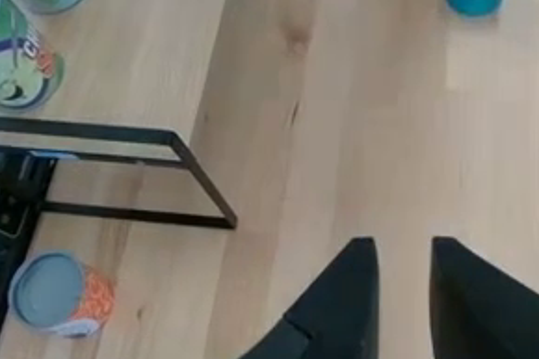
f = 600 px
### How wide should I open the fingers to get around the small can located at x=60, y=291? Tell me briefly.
Width-wise, the small can located at x=60, y=291 comes in at 3.2 in.

